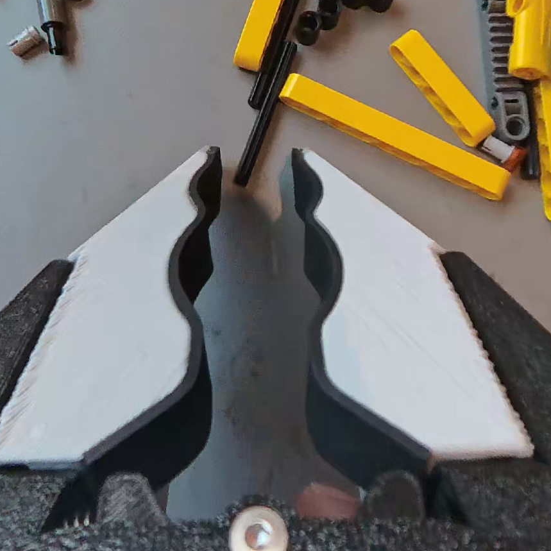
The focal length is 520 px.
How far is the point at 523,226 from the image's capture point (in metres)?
0.156

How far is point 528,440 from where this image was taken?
70 millimetres

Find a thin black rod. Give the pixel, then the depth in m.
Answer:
(266, 111), 0.150 m

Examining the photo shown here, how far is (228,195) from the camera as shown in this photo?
154 mm

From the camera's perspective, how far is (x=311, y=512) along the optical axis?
0.155 m

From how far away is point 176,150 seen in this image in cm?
15.3

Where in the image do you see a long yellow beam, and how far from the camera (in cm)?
(393, 135), 14.7 cm

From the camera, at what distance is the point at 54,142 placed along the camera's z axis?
0.153m

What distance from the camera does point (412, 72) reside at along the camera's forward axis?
15.2cm

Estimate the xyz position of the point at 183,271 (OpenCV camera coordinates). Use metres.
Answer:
(-0.017, -0.002, 0.096)

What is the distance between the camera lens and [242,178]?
0.152 meters
